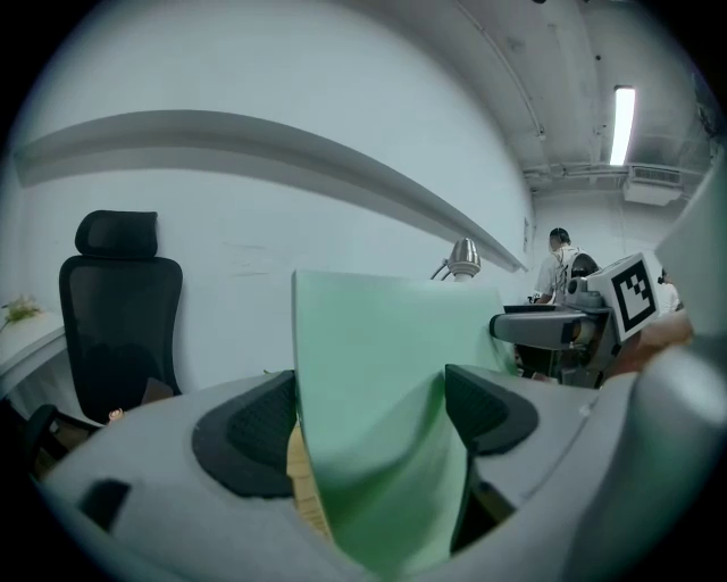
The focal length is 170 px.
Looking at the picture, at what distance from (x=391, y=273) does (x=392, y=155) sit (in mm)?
567

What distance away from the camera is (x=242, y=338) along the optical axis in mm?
576

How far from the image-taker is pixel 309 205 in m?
0.634

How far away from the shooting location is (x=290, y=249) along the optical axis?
62.9cm

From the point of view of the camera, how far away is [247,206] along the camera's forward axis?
1.688 ft

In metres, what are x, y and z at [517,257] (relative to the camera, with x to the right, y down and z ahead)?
(1.957, -0.401, 1.794)

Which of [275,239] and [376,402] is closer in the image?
[376,402]

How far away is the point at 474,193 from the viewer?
100.4 centimetres

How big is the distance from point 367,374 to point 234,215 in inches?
27.64

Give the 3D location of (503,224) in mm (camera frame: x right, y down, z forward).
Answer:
(1367, -638, 1390)

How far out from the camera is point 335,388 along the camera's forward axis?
0.071 metres

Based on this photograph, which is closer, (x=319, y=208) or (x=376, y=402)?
(x=376, y=402)

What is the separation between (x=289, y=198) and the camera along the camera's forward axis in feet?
1.928

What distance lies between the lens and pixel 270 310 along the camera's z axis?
2.050 ft

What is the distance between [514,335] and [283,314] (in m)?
0.711

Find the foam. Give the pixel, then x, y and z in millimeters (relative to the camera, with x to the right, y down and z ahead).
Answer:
[374, 352], at (4, 31, 80)

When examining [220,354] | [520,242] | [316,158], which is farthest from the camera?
[520,242]

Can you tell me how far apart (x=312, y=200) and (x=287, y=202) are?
102 millimetres
